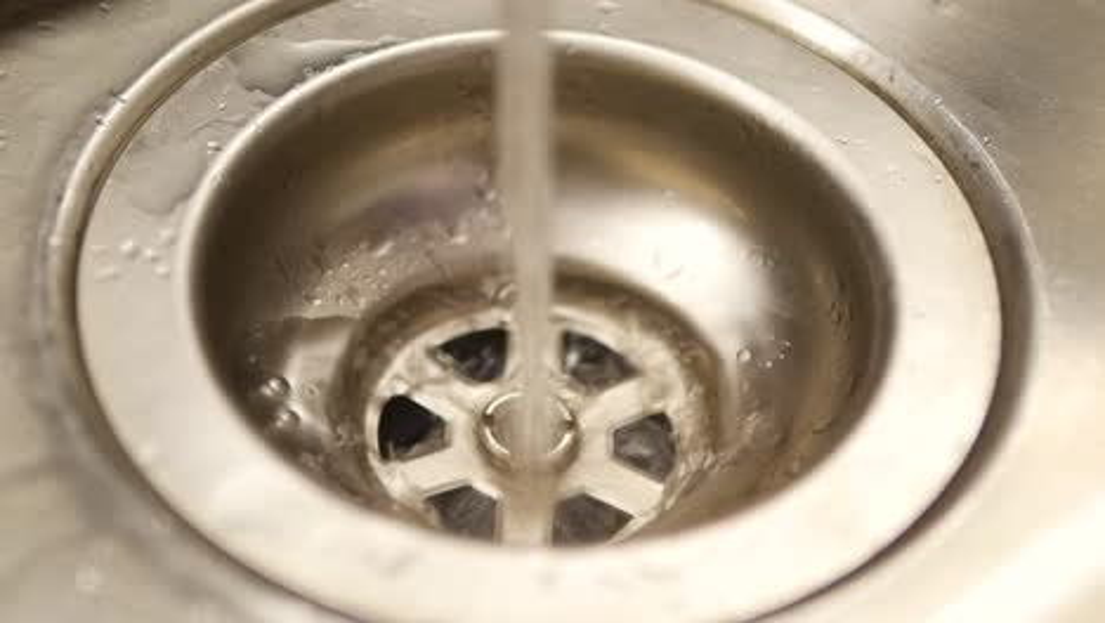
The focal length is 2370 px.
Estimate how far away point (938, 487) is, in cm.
26.2
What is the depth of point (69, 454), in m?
0.260
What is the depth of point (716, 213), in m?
0.313
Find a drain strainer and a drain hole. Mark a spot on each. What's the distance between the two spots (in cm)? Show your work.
Drain strainer: pixel (478, 399), depth ~ 31.7 cm
Drain hole: pixel (586, 520), depth ~ 30.4 cm
Offset in the image plane ~ 2.1 cm
Depth offset = 31.7 - 30.4 = 1.3 cm
Distance = sqrt(offset in the image plane**2 + depth offset**2) = sqrt(2.1**2 + 1.3**2) = 2.5 cm
